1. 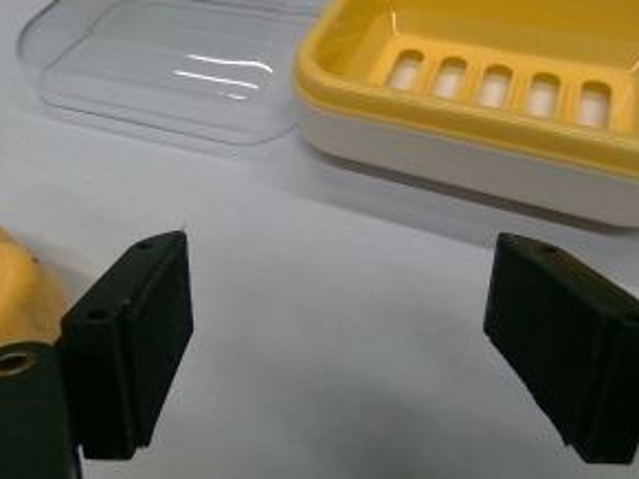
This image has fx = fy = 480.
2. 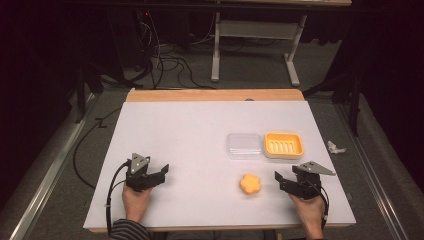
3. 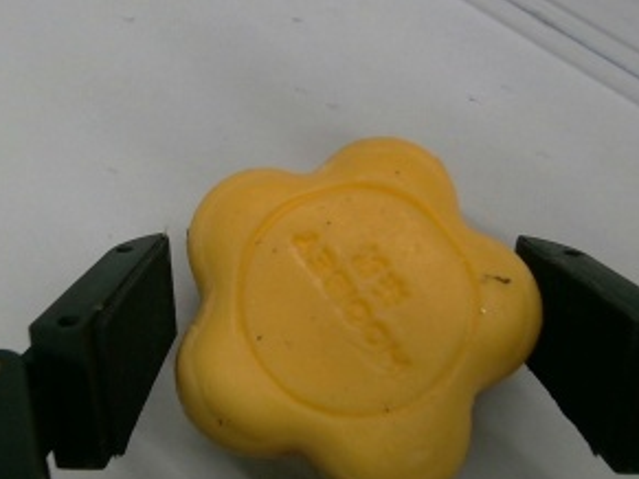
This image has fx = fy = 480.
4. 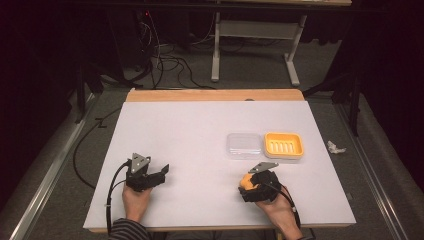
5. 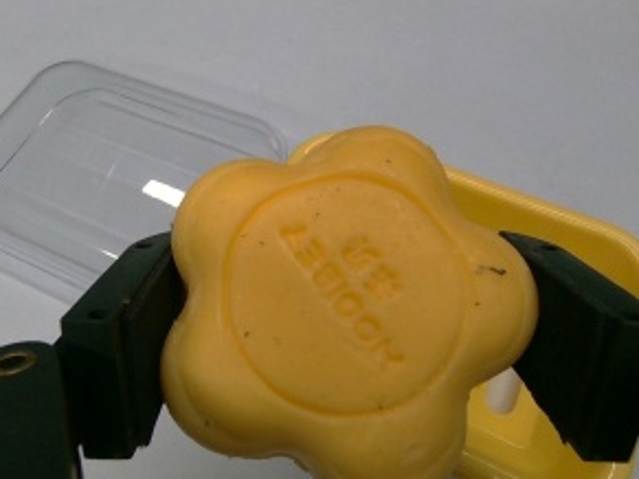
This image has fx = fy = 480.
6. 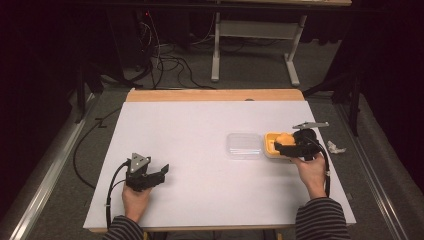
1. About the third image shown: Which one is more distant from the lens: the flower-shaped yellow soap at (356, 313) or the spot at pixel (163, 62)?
the spot at pixel (163, 62)
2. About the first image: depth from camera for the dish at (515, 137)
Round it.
I'd say 14 centimetres.
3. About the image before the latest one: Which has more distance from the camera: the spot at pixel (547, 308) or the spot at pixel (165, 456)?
Looks like the spot at pixel (165, 456).
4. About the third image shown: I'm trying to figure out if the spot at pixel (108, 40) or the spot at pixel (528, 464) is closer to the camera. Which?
The nearer one is the spot at pixel (528, 464).
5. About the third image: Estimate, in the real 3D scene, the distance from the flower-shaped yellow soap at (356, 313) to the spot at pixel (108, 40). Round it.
Approximately 11 centimetres.
